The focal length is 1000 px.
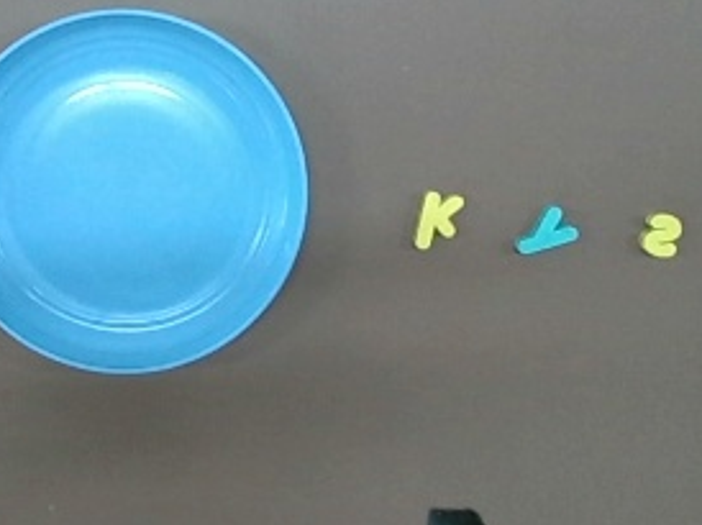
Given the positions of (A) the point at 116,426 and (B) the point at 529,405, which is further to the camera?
(B) the point at 529,405

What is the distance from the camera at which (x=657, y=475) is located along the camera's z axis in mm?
628

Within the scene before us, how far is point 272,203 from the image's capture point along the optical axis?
21.39 inches

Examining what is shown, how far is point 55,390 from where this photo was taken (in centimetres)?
56.0

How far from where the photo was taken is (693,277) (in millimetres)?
606

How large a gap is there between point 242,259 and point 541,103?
0.619ft

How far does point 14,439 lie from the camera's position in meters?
0.562

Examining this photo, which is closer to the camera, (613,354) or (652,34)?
(652,34)

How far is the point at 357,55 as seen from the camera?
0.547 m

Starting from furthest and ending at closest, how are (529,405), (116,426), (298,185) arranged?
(529,405) → (116,426) → (298,185)

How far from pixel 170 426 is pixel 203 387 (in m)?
0.030

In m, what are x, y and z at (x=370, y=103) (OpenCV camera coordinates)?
(0.010, -0.089, 0.554)

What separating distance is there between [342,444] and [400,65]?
220 mm

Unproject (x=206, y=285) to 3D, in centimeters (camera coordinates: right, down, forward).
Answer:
(-8.1, 1.3, 55.1)

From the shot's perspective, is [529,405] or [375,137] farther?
[529,405]

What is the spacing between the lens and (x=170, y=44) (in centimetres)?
51.6

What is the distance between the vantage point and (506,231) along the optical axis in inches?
22.92

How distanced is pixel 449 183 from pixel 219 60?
14.8 centimetres

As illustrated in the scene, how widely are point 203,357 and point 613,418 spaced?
0.241 meters

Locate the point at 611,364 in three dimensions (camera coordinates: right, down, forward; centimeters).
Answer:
(14.7, 5.7, 60.9)

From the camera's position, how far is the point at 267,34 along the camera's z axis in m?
0.537

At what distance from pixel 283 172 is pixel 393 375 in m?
0.137

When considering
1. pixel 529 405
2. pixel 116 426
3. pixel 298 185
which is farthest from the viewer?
pixel 529 405
